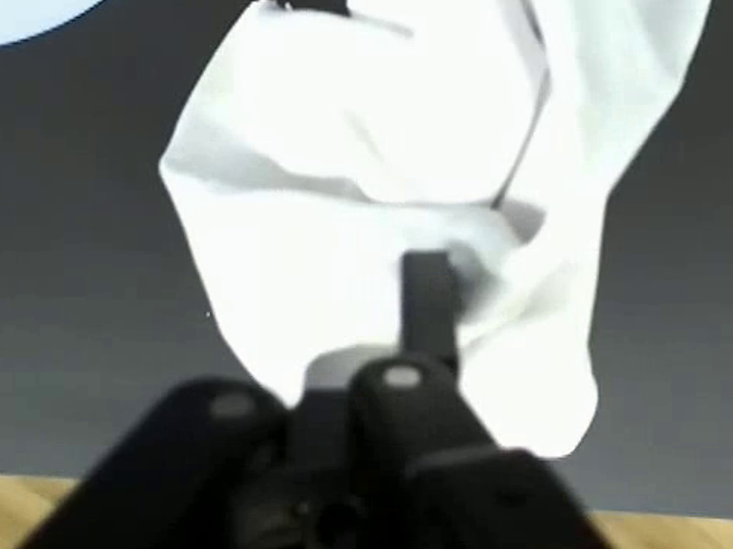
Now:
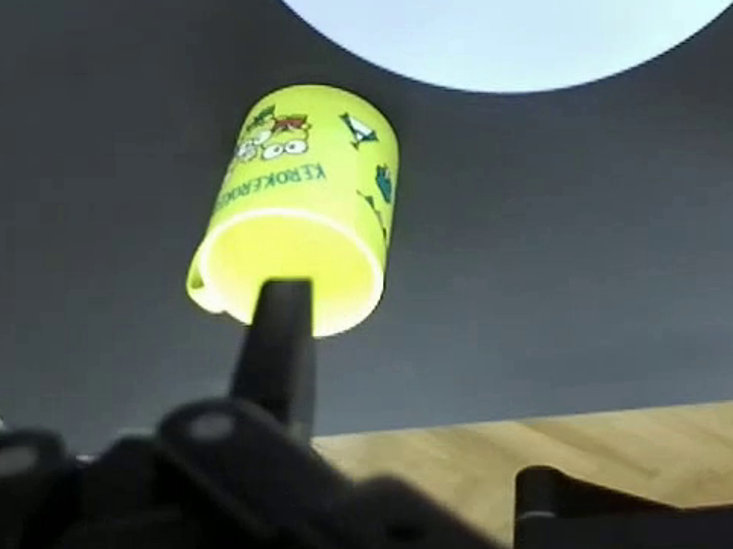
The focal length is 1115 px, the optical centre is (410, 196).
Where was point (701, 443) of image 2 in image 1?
out of view
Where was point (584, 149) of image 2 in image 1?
out of view
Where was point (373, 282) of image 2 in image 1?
out of view
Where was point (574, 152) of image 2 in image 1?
out of view
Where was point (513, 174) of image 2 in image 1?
out of view
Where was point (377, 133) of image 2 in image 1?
out of view
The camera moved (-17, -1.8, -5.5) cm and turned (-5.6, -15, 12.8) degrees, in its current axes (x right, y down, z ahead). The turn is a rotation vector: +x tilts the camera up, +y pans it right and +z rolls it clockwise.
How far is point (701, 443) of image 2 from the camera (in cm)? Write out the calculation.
In image 1: out of view, so can't triangulate
Depth by eye: about 192.7 cm
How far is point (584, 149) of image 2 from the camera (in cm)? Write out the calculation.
In image 1: out of view, so can't triangulate
Depth by eye: about 57.9 cm
